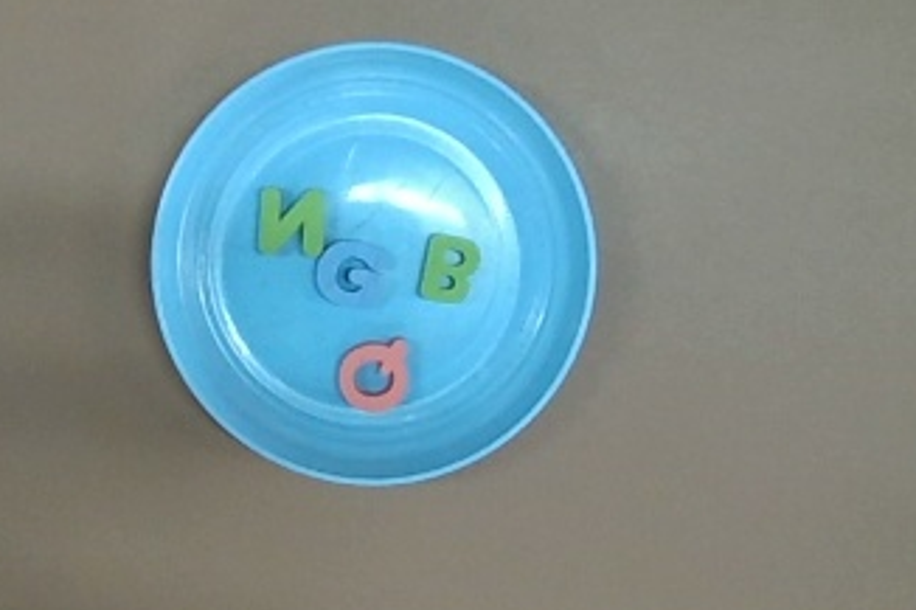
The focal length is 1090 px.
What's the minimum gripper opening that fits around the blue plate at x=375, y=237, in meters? about 0.197 meters
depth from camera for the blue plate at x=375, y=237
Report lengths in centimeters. about 50.2 centimeters
